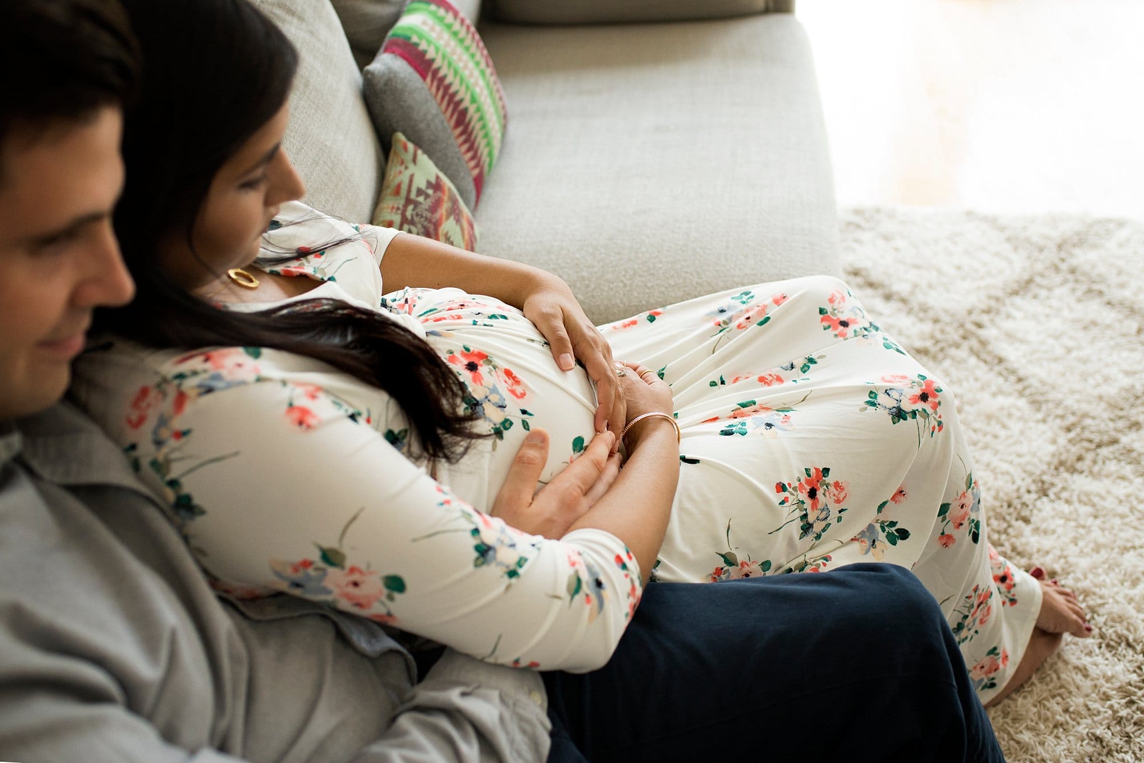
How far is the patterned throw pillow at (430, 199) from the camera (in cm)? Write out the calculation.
Edge pixels: (373, 212), (476, 241)
Physical size ~ 19.5 cm
Size in the image = sqrt((476 - 373)**2 + (241 - 212)**2) = 107 px
Focal length ~ 850 px
Depth = focal length * physical size / size in the image = 850 * 19.5 / 107 = 154.9 cm
